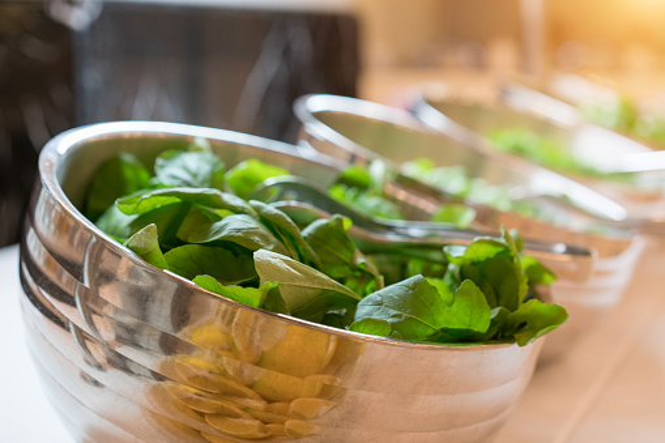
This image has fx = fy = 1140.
Input: Camera-wise, the arugula leaf near column 184, row 196 or the metal serving tong near column 409, row 231, which is closer?
Output: the arugula leaf
Input: Compute the depth of the spinach leaf near column 429, row 310 in camera coordinates. A rough figure will do. Don't use digits.
Output: forty-three centimetres
